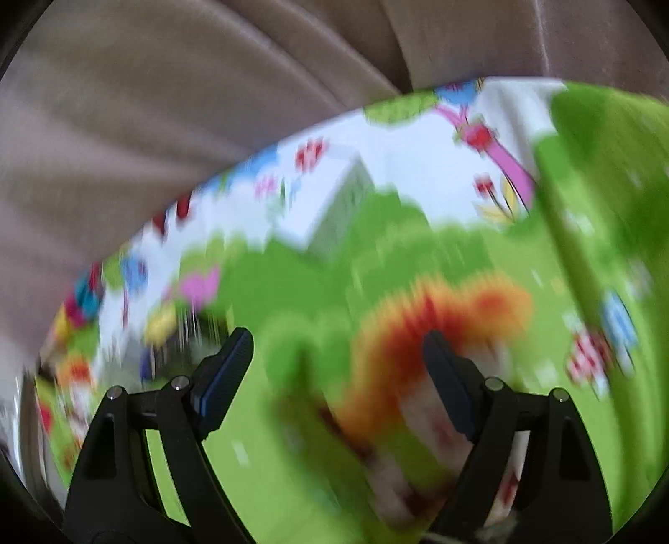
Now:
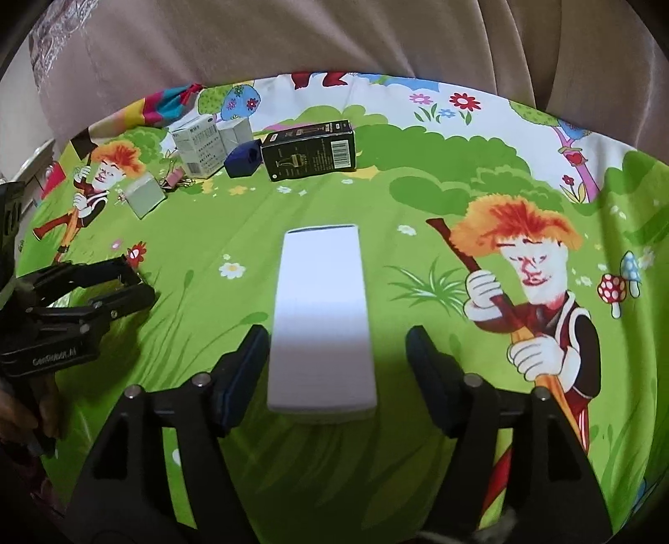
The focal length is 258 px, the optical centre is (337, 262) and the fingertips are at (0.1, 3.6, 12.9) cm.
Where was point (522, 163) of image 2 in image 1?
[412, 210]
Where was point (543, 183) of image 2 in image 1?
[450, 227]
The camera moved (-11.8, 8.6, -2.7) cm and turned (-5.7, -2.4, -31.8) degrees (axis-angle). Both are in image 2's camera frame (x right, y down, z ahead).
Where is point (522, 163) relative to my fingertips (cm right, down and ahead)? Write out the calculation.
In image 1: (412, 210)
Lens distortion: too large to triangulate
Depth ≈ 20.9 cm
Right of the camera ≈ 20.0 cm
Down from the camera ≈ -10.6 cm
From the fingertips = (right, down, depth) - fingertips = (20.0, -10.6, 20.9) - (0.1, 3.6, 12.9) = (19.9, -14.2, 8.0) cm
Would the fingertips close on that exact spot? no
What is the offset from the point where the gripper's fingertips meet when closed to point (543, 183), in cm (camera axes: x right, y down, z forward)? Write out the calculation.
In image 1: (450, 227)
Lens distortion: too large to triangulate
Depth ≈ 19.0 cm
Right of the camera ≈ 20.9 cm
Down from the camera ≈ -8.0 cm
From the fingertips = (right, down, depth) - fingertips = (20.9, -8.0, 19.0) - (0.1, 3.6, 12.9) = (20.8, -11.6, 6.1) cm
Would the fingertips close on that exact spot? no
